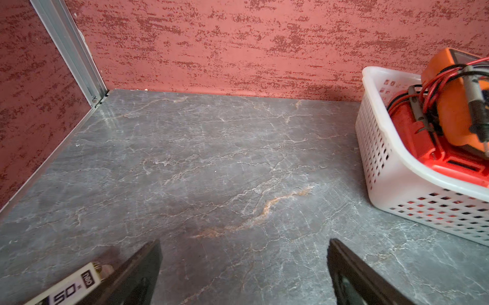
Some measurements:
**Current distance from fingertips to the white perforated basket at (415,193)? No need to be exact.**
Looks like 20 centimeters.

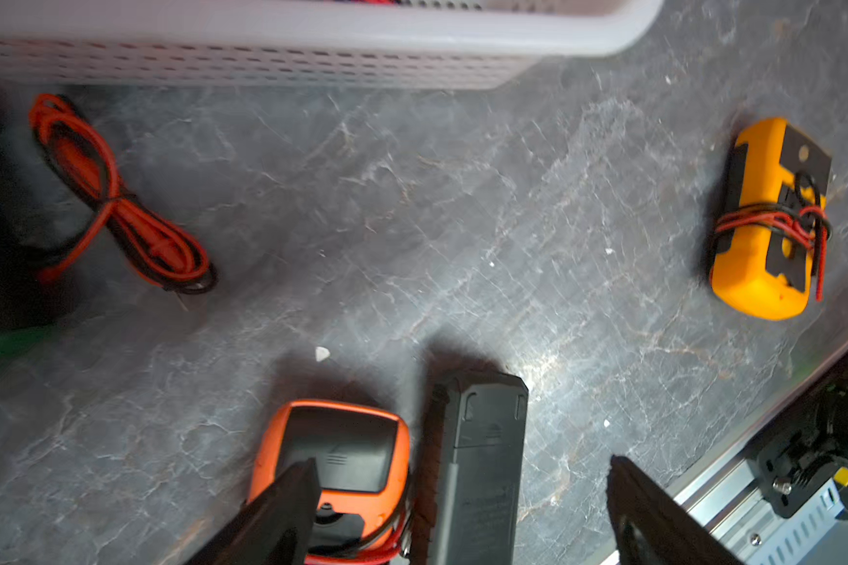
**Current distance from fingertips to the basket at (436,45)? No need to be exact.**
Looks like 13 centimeters.

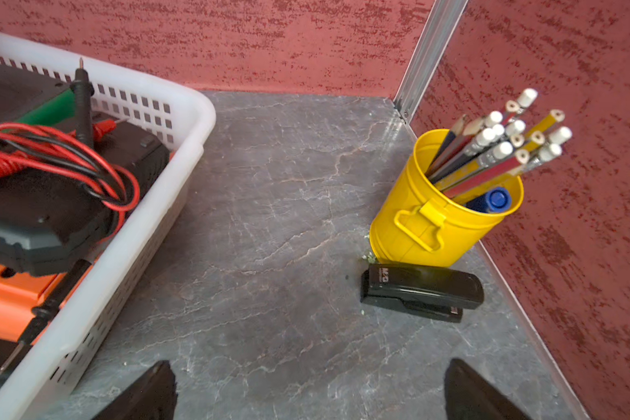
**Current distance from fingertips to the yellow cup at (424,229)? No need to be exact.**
Looks like 17 centimeters.

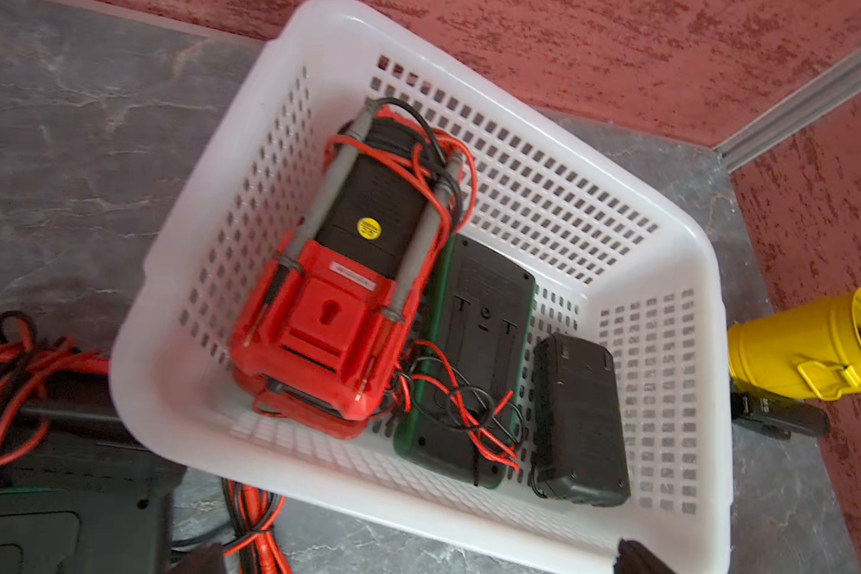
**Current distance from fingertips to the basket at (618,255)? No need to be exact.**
Looks like 33 centimeters.

